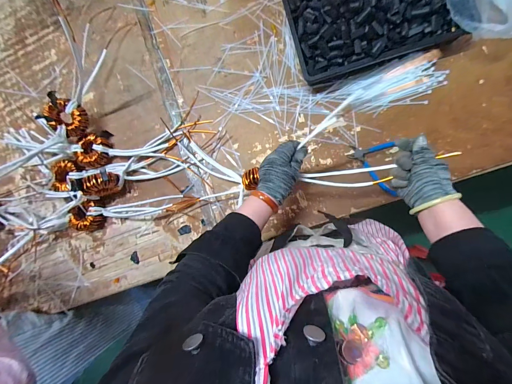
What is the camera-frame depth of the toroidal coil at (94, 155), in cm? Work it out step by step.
Edges: (74, 157), (112, 157)
True span across the view: about 10.0 cm
Span in pixels = 112 - 74 = 38 px
Focal length: about 250 px
Distance = focal length * true span / span in pixels = 250 * 10.0 / 38 = 65.8 cm
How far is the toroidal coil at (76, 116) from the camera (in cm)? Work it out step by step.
Edges: (44, 106), (88, 128)
True span across the view: about 12.4 cm
Span in pixels = sqrt((88 - 44)^2 + (128 - 106)^2) = 49 px
Distance = focal length * true span / span in pixels = 250 * 12.4 / 49 = 63.3 cm
